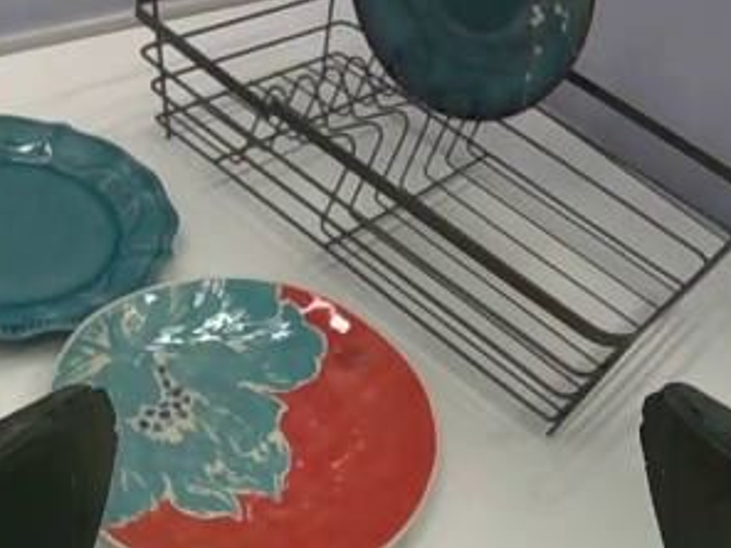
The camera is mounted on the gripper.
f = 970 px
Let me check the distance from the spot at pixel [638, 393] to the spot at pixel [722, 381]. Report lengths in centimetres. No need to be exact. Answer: 8 cm
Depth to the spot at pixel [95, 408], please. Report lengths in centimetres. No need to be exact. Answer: 15 cm
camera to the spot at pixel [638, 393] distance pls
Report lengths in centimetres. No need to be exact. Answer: 65 cm
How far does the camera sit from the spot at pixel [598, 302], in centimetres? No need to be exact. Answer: 71 cm
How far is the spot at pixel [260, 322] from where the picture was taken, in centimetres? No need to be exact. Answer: 59 cm
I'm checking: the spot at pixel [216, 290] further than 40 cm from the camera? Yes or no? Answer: yes
